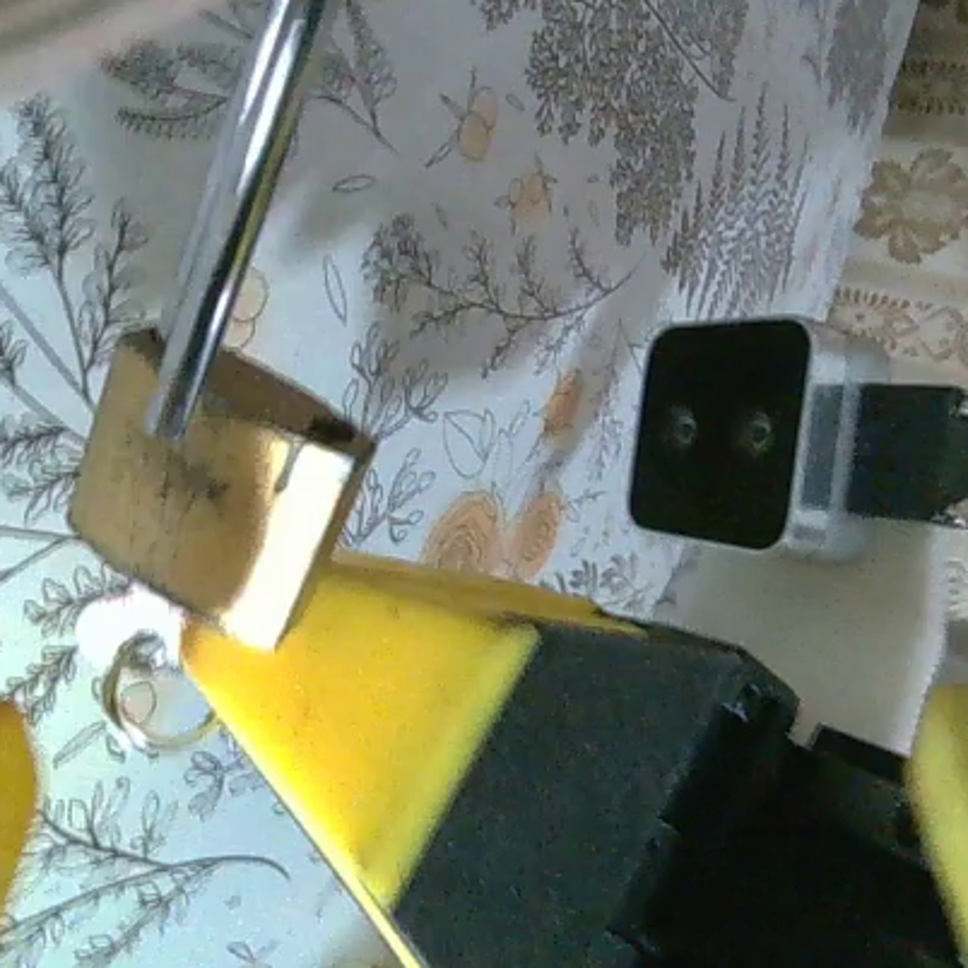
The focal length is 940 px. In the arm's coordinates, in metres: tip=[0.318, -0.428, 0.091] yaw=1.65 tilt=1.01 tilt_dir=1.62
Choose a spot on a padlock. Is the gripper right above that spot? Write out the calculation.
Padlock: at (220, 492)
Where the gripper would land: (257, 636)
Error right in the picture ≈ 0.002 m
Error up in the picture ≈ 0.017 m
Picture right, in the arm's axes = (cos(yaw), sin(yaw)) = (cos(1.65), sin(1.65)) = (-0.079, 0.997)
Picture up, in the arm's axes = (-sin(yaw), cos(yaw)) = (-0.997, -0.079)
Move = error right × picture right + error up × picture up = 0.002 × (-0.079, 0.997) + 0.017 × (-0.997, -0.079) = (-0.017, 0.001) m
Target = tip + move = (0.318, -0.428) + (-0.017, 0.001) = (0.301, -0.427) m
Length of the move = √((-0.017)² + 0.001²) = 0.017 m
Lined up (within 0.02 m)? 0.017 < 0.02, so yes
